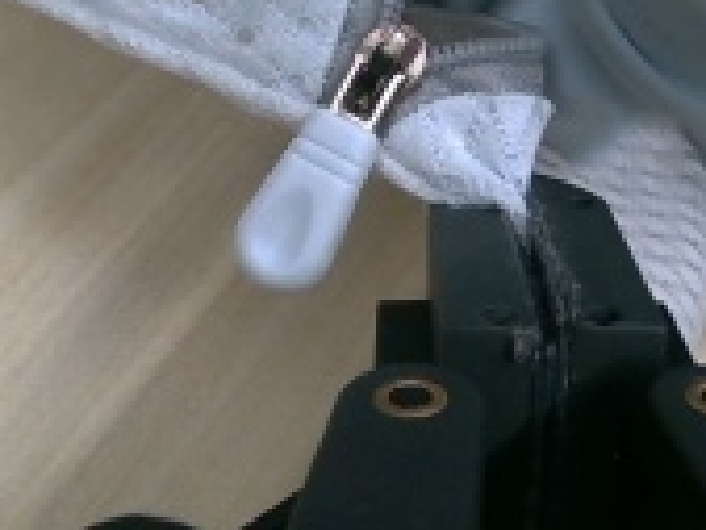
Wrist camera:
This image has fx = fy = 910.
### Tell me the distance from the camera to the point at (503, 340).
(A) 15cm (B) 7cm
B

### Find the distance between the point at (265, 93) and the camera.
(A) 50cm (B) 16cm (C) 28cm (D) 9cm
D

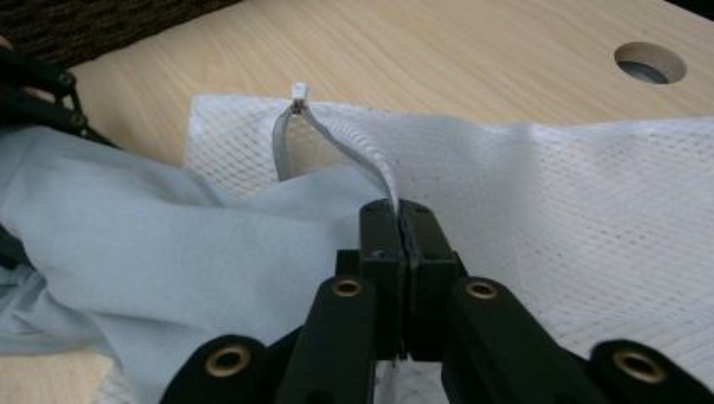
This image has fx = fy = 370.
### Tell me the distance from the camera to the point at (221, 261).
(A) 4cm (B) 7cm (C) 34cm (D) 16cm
D

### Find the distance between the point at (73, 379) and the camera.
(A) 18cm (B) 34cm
A

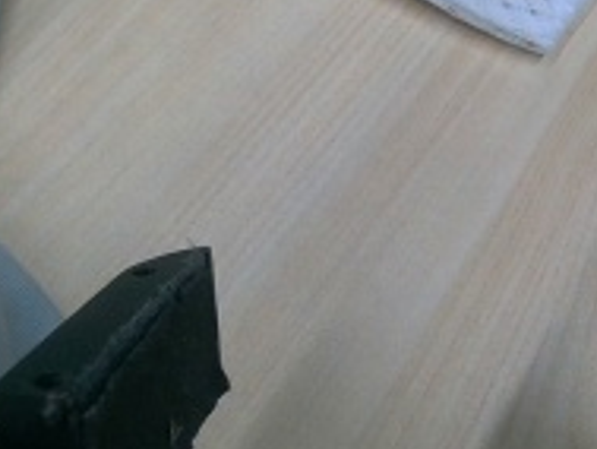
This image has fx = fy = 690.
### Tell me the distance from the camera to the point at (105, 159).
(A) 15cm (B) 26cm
A

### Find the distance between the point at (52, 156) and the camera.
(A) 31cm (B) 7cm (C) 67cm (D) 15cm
D

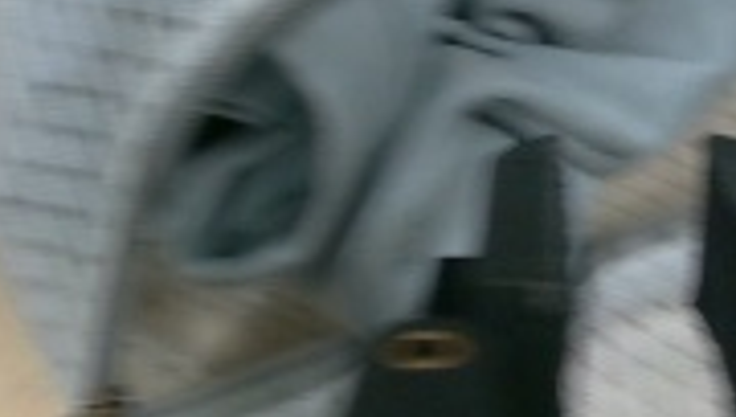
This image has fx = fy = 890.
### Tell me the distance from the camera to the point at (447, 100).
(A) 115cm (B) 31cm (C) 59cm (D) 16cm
D

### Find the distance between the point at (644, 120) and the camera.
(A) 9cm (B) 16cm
B

